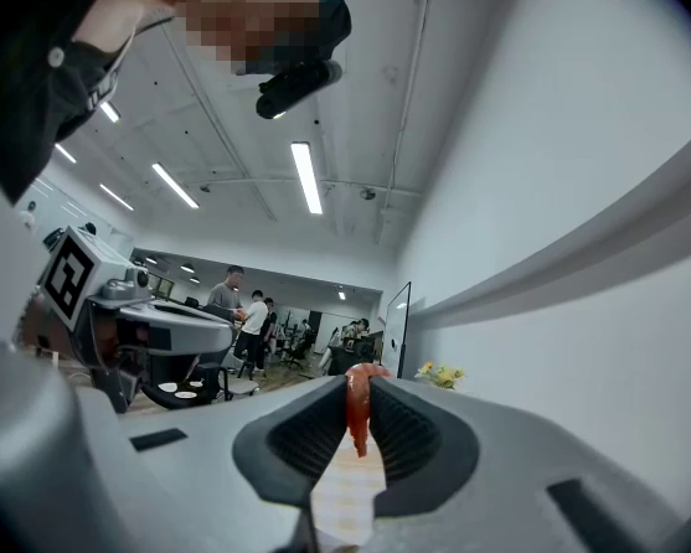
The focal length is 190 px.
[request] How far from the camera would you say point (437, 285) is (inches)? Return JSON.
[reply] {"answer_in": 54.1}
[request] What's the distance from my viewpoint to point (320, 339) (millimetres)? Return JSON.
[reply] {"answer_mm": 5120}
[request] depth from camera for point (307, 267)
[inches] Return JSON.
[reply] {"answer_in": 153.3}
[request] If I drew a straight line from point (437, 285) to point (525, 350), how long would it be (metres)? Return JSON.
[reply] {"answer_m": 0.850}
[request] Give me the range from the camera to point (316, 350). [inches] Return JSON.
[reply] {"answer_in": 198.6}
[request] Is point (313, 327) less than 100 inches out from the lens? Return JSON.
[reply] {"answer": false}
